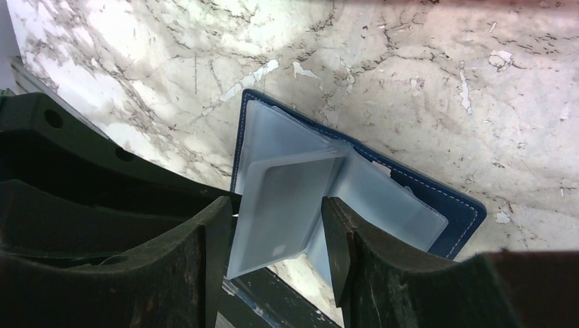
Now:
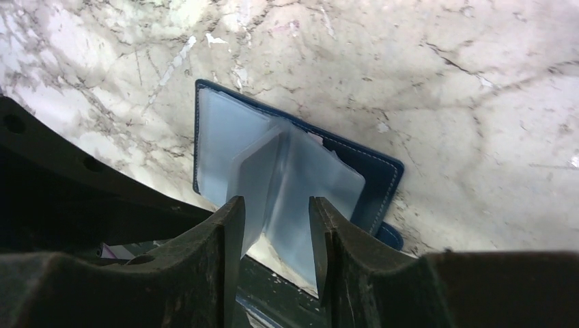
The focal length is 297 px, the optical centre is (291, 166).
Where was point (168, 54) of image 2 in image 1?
[238, 71]
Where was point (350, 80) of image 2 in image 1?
[475, 160]
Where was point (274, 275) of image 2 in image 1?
[318, 312]
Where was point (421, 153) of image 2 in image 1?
hidden
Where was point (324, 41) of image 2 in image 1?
[453, 111]
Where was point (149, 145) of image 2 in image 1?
[193, 155]
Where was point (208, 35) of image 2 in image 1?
[296, 64]
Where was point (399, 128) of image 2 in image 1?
[524, 224]
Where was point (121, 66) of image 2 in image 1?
[173, 68]
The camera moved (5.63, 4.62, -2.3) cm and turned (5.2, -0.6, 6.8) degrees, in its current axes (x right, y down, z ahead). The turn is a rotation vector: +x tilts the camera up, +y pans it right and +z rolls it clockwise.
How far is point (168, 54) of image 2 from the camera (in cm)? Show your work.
In image 1: (238, 71)
Lens distortion: small
With the camera's turn undone = (238, 71) rotated by (-5.2, 0.6, -6.8) degrees = (233, 107)
Disparity in x = 233 − 168 = 65 px
Pixels from centre = 233 − 291 = -58 px
Depth = (focal length × move right − pixels from centre × move ahead) / disparity = (297 × 5.63 − (-58) × (-2.3)) / 65 = (1672.11 − 133.4) / 65 = 1538.71 / 65 = 23.7 cm
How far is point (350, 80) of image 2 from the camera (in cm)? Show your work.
In image 1: (475, 160)
Lens distortion: small
With the camera's turn undone = (475, 160) rotated by (-5.2, 0.6, -6.8) degrees = (479, 165)
Disparity in x = 479 − 350 = 129 px
Pixels from centre = 479 − 291 = 188 px
Depth = (focal length × move right − pixels from centre × move ahead) / disparity = (297 × 5.63 − 188 × (-2.3)) / 129 = (1672.11 − (-432.4)) / 129 = 2104.51 / 129 = 16.3 cm
